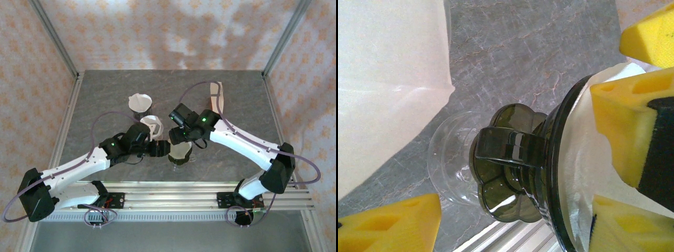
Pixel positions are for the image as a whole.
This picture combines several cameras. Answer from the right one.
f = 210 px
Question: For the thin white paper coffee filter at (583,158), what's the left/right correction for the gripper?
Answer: right 3.2 centimetres

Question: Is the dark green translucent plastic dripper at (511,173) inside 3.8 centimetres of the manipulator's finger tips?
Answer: no

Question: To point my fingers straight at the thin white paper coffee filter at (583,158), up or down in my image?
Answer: up

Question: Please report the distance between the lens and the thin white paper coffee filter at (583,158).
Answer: 8.5 centimetres

